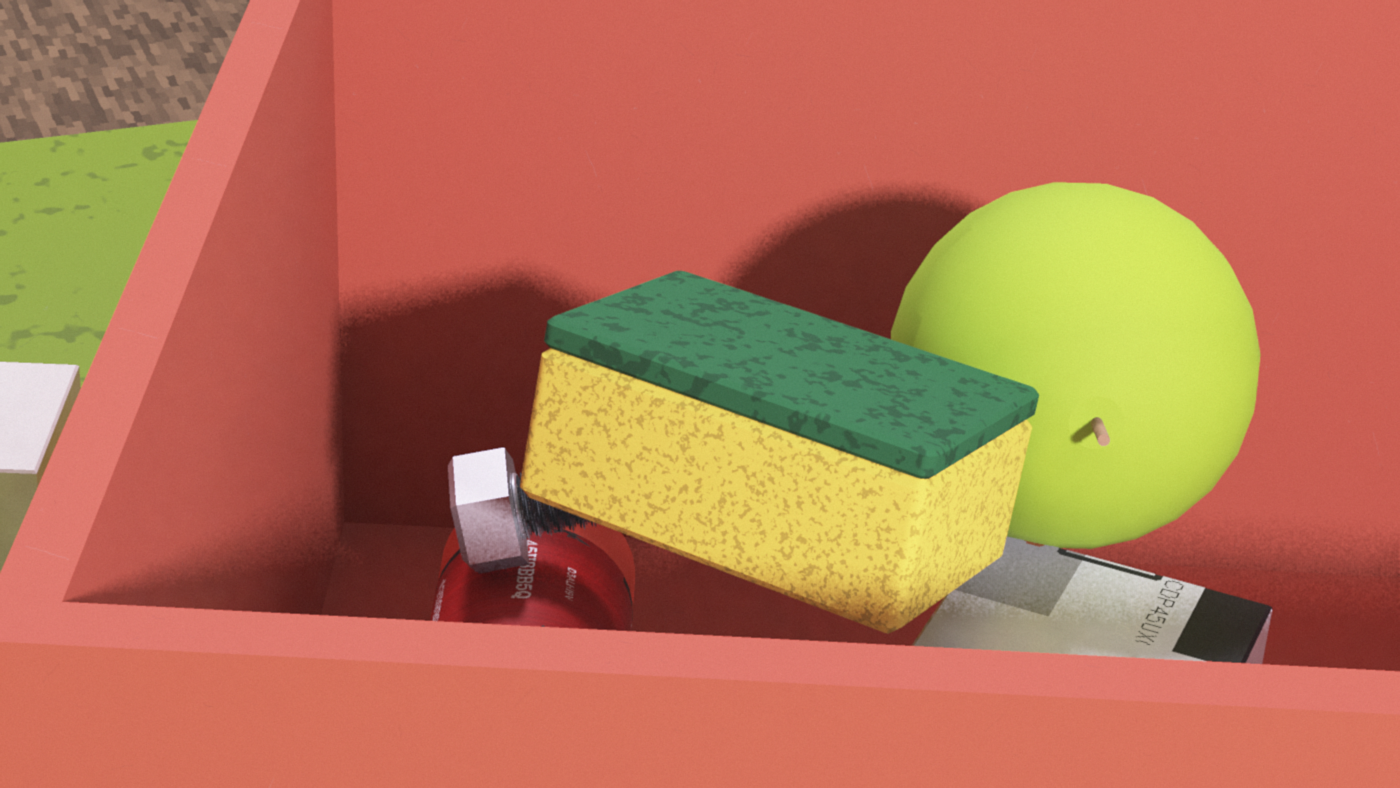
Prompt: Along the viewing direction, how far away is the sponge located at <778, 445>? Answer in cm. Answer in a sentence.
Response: The range from the camera to the sponge located at <778, 445> is 52.2 cm.

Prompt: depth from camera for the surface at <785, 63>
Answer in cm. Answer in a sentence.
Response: In this image, the depth of the surface at <785, 63> is roughly 65.7 cm.

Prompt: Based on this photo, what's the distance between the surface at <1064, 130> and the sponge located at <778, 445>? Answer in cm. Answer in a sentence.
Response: The surface at <1064, 130> and the sponge located at <778, 445> sit about 17.6 cm from each other.

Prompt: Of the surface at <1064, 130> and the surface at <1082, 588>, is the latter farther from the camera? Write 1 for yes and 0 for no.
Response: 0

